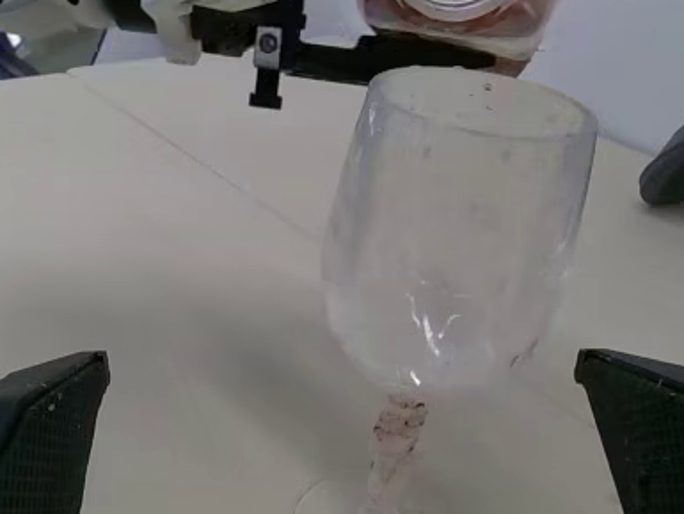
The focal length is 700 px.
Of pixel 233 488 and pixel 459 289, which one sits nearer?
pixel 459 289

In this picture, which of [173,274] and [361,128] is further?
[173,274]

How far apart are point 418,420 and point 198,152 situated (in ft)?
1.33

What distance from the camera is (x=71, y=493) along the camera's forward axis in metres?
0.08

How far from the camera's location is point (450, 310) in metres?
0.18

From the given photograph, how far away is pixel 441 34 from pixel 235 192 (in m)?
0.33

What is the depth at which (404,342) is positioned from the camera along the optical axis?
0.618 feet

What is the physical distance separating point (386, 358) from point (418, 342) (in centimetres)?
1.0

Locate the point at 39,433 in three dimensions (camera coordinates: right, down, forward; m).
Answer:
(-0.033, 0.019, 0.072)

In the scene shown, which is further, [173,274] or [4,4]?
[173,274]

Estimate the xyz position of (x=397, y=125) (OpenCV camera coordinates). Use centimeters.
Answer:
(1.2, -3.1, 16.8)

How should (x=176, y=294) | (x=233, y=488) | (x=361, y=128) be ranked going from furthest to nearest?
(x=176, y=294), (x=233, y=488), (x=361, y=128)

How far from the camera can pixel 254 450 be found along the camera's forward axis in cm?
29.4

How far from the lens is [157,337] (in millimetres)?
352

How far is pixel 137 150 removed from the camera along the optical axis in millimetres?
559

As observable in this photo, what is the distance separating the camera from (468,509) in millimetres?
284

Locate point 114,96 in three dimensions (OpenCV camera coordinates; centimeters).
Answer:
(-21.5, -15.1, 65.1)

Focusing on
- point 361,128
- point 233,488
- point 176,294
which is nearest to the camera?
point 361,128

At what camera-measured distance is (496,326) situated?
186mm

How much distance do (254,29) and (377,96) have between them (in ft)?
0.23

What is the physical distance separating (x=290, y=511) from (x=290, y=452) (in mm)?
31

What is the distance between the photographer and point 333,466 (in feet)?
0.96

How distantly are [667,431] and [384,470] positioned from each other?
154 mm
